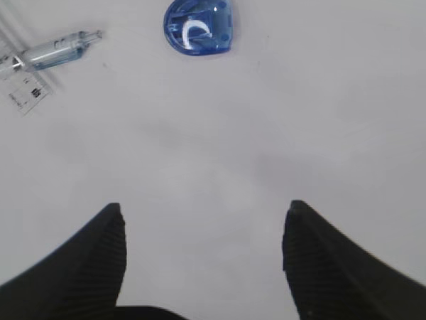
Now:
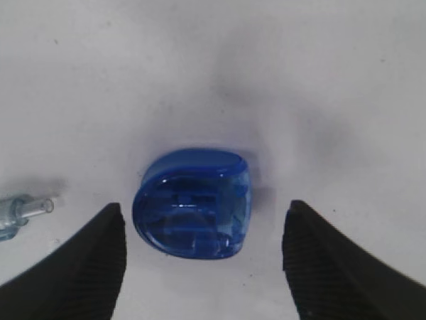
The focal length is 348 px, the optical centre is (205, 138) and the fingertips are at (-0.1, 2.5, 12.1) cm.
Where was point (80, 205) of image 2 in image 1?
[123, 37]
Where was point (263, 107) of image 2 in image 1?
out of view
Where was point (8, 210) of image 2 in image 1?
[77, 34]
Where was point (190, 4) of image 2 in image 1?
out of view
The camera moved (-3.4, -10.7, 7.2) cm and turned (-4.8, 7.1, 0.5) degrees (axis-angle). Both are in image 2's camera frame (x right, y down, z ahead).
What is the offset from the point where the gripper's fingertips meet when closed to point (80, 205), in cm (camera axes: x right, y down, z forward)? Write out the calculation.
In image 1: (123, 37)
Lens distortion: small
Corrected for the turn = (123, 37) rotated by (4.8, -7.1, -0.5) degrees = (72, 1)
Disparity in y = 1 - 205 = -204 px
Pixels from centre = 1 - 138 = -137 px
Depth = (focal length · move down - pixels from centre · move ahead) / disparity = (348 · (-10.7) - (-137) · 7.2) / (-204) = (-3723.6 - (-986.4)) / (-204) = -2737.2 / (-204) = 13.4 cm
Right of the camera = (x - centre x) · depth / focal length = (80 - 205) · 13.4 / 348 = -4.8 cm
Down from the camera = (y - centre y) · depth / focal length = (205 - 138) · 13.4 / 348 = 2.6 cm
From the fingertips = (right, down, depth) - fingertips = (-4.8, 2.6, 13.4) - (-0.1, 2.5, 12.1) = (-4.7, 0.1, 1.3) cm
Between the fingers? maybe
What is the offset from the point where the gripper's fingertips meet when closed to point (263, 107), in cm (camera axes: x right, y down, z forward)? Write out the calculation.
In image 1: out of view, so can't triangulate
Depth ≈ 12.2 cm
Right of the camera = (x - centre x) · depth / focal length = (263 - 205) · 12.2 / 348 = 2.0 cm
Down from the camera = (y - centre y) · depth / focal length = (107 - 138) · 12.2 / 348 = -1.1 cm
From the fingertips = (right, down, depth) - fingertips = (2.0, -1.1, 12.2) - (-0.1, 2.5, 12.1) = (2.1, -3.6, 0.1) cm
Between the fingers? no
